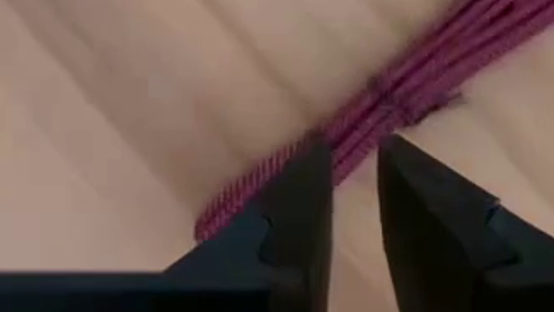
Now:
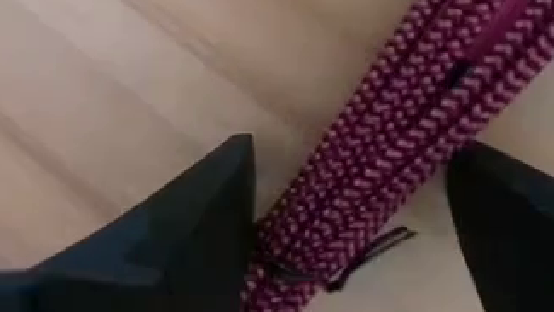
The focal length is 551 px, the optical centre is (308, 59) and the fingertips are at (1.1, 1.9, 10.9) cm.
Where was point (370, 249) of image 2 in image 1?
[442, 102]
